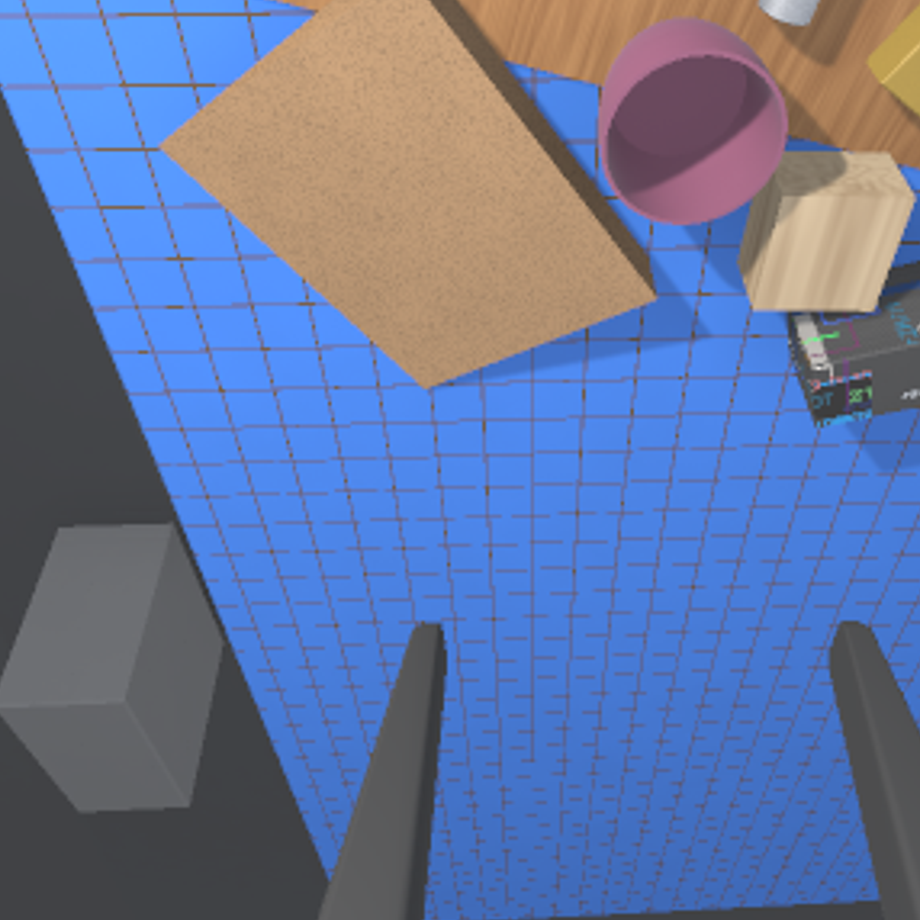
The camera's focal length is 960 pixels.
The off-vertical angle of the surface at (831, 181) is 2°.
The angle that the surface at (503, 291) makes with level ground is 13°.
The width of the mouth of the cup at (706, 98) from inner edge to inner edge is 4.5cm.
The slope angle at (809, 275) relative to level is 0°.
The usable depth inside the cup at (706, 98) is 2.8cm.
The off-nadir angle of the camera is 46°.
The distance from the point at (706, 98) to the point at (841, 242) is 5.7cm.
